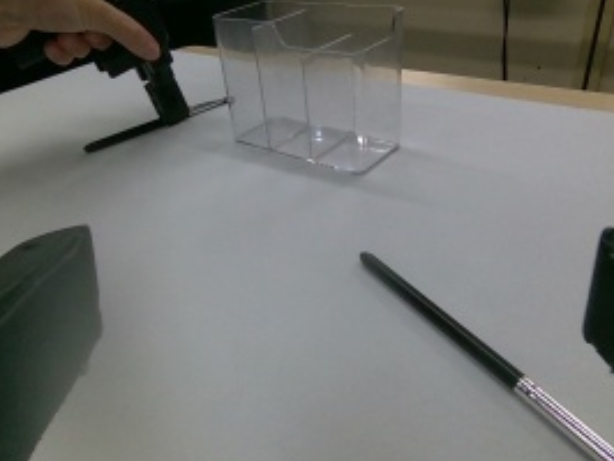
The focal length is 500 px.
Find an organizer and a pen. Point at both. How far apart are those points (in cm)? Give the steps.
Organizer: pixel (310, 54), depth ~ 32.1 cm
Pen: pixel (582, 439), depth ~ 17.3 cm
Difference across the image ~ 20.0 cm
Depth difference = 32.1 - 17.3 = 14.8 cm
Distance = sqrt(difference across the image**2 + depth difference**2) = sqrt(20.0**2 + 14.8**2) = 24.9 cm
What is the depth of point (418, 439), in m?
0.180
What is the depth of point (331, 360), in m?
0.215
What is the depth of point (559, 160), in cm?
34.1
